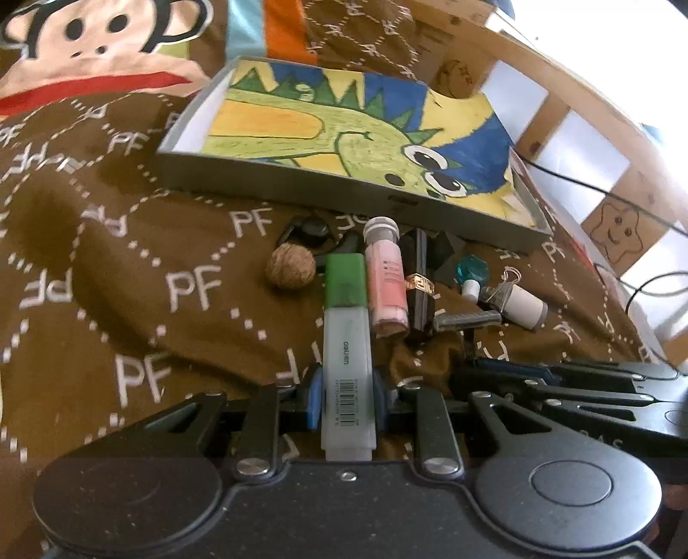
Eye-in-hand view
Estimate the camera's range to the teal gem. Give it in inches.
9.7
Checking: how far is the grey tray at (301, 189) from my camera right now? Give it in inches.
8.5
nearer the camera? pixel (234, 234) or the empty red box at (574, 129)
Not in frame
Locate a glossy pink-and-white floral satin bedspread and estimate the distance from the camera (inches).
Can't see any glossy pink-and-white floral satin bedspread
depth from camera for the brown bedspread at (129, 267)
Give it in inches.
5.4
